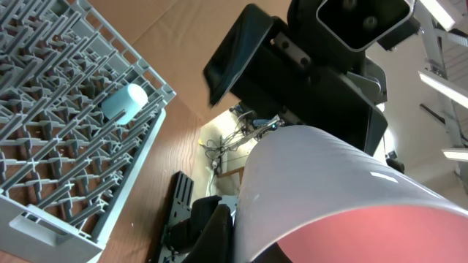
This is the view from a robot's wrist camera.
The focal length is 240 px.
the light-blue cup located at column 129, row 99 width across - 6.3 cm.
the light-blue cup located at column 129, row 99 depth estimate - 52.8 cm.
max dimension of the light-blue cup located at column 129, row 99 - 10.2 cm.
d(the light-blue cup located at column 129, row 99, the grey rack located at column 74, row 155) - 15.8 cm.
